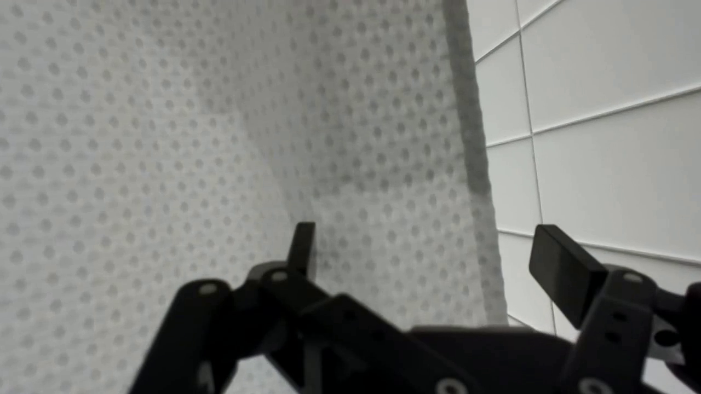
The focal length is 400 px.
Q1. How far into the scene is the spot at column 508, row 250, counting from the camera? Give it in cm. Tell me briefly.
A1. Roughly 33.6 centimeters from the viewpoint.

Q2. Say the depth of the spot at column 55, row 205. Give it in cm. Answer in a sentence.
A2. Its depth is about 15.2 centimeters.

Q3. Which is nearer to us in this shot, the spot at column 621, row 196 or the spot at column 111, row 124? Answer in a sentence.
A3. I'd say the spot at column 111, row 124.

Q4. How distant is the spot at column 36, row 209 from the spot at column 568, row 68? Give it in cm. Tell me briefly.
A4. Looks like 28.0 centimeters.

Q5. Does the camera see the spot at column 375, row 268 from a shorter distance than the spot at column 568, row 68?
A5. yes

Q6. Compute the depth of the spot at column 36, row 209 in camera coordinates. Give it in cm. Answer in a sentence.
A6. The spot at column 36, row 209 sits about 14.8 centimeters away.

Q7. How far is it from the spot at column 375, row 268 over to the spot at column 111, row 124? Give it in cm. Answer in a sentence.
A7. It comes to 12.2 centimeters.

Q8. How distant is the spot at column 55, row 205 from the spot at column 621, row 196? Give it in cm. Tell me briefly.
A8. Close to 26.6 centimeters.

